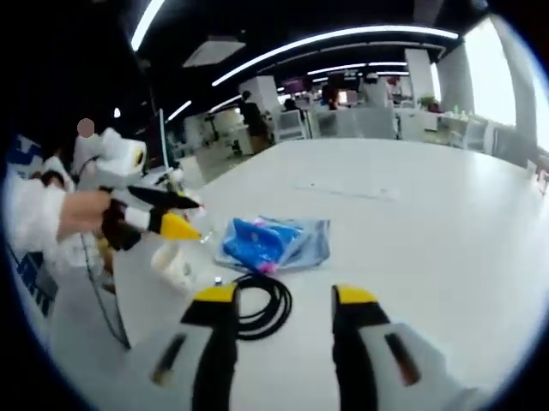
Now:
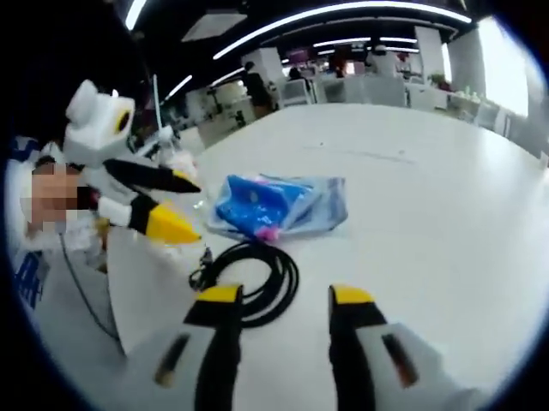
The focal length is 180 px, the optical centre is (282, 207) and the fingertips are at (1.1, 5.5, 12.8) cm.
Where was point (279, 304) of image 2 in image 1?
[276, 322]
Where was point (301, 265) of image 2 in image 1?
[294, 293]
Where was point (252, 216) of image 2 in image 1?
[254, 253]
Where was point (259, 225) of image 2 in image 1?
[260, 261]
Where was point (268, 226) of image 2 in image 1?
[268, 262]
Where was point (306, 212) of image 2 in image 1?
[298, 251]
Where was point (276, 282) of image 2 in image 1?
[274, 306]
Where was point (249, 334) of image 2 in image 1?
[247, 346]
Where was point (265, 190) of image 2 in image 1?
[264, 232]
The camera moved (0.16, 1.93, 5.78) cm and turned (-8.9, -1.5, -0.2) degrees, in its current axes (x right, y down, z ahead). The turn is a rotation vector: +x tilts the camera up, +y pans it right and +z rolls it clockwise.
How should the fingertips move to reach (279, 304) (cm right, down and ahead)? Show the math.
In image 1: (276, 322)
Lens distortion: too large to triangulate
Depth: about 15.6 cm
Right of the camera: about -0.3 cm
Down from the camera: about 9.4 cm
From the fingertips = (right, down, depth) - fingertips = (-0.3, 9.4, 15.6) - (1.1, 5.5, 12.8) = (-1.4, 3.9, 2.8) cm
Would closing now pinch that exact spot? no
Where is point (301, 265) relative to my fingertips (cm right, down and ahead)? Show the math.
In image 1: (294, 293)
Lens distortion: small
Without the rotation = (294, 293) rotated by (8.9, 1.5, 0.2) degrees = (298, 261)
Disparity in y = 261 - 265 = -4 px, too small to triangulate
Depth: about 19.2 cm
Right of the camera: about 2.1 cm
Down from the camera: about 6.5 cm
From the fingertips = (right, down, depth) - fingertips = (2.1, 6.5, 19.2) - (1.1, 5.5, 12.8) = (1.0, 1.0, 6.4) cm
Would closing now pinch that exact spot? no
